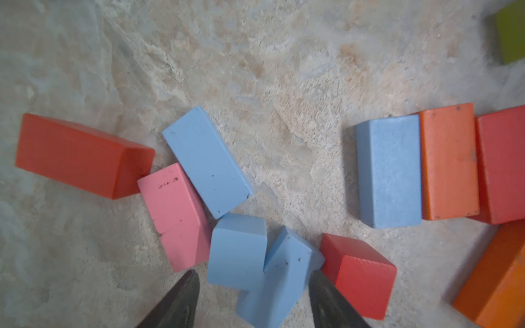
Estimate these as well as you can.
With the orange block at [449, 172] as the reference, is the red cube at [361, 274] down or up on screen?
=> Down
Which way must the red cube at [361, 274] move to reach the pink block at [168, 192], left or right?
=> Left
Hey, the gripper's getting a bit close to the blue brick at [216, 174] — which way should it scoot sideways to back off?
=> Right
To be centred horizontally in the shot, must the orange block at [449, 172] move to the right or to the left?
=> Left
